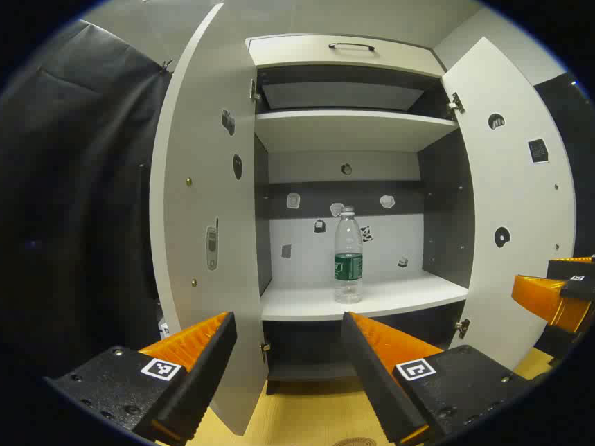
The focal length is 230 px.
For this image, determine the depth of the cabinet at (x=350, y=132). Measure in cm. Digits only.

49.8

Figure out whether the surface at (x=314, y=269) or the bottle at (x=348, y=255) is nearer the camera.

bottle at (x=348, y=255)

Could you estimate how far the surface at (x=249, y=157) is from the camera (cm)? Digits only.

36.0

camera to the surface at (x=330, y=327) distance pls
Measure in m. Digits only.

0.632

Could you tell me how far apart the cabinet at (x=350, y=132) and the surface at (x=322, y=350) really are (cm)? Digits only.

64.9

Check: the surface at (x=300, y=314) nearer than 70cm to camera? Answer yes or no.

Yes.

